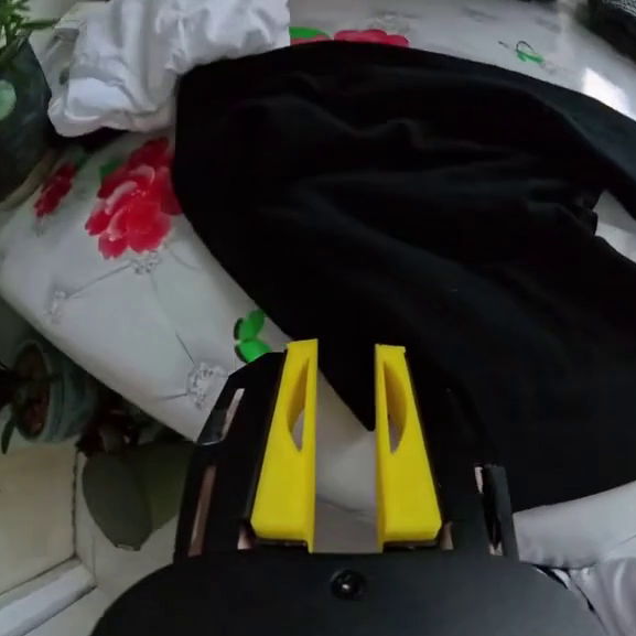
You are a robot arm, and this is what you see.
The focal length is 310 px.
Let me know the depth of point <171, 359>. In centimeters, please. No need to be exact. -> It's about 26 cm away.
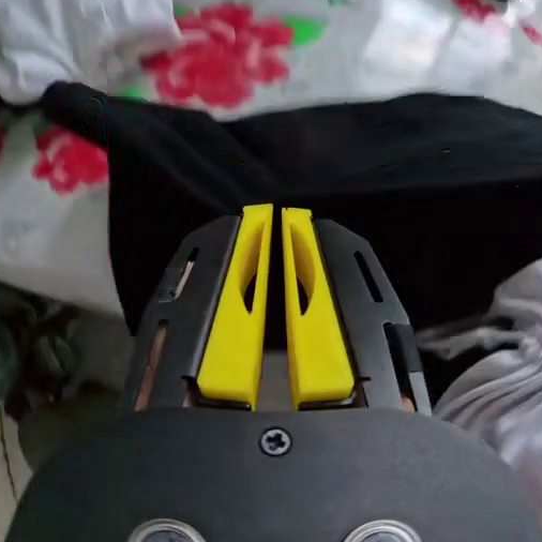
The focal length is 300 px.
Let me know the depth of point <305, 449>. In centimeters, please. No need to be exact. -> It's about 5 cm away.
